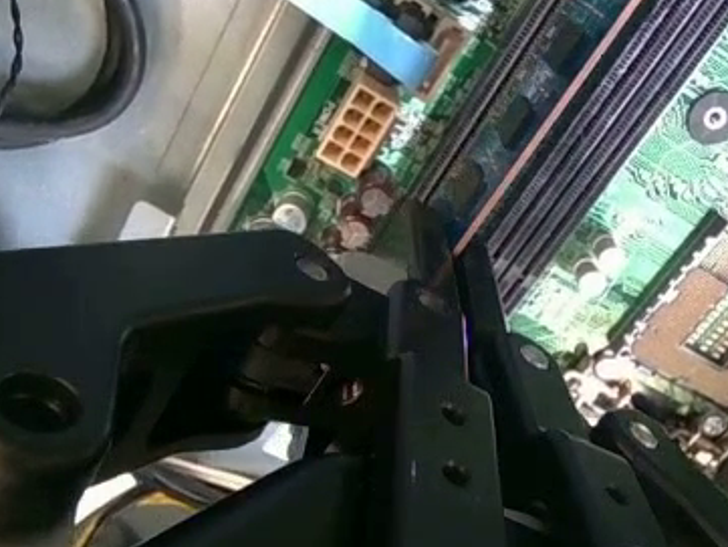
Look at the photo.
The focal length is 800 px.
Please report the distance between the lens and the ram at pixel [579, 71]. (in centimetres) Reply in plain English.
Along the camera's viewing axis, the ram at pixel [579, 71] is 16.2 cm out.
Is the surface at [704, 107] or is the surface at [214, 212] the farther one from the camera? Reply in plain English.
Comparing the surface at [704, 107] with the surface at [214, 212], the object at greater depth is the surface at [214, 212].
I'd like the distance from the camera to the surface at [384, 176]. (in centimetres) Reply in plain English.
In this image, the depth of the surface at [384, 176] is roughly 17.2 cm.
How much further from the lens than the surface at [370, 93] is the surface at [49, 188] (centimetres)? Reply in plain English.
Seen from the camera, the surface at [49, 188] lies further off than the surface at [370, 93] by about 3.6 cm.
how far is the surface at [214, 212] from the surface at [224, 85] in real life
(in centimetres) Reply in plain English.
The real-world distance between the surface at [224, 85] and the surface at [214, 212] is approximately 3.1 cm.
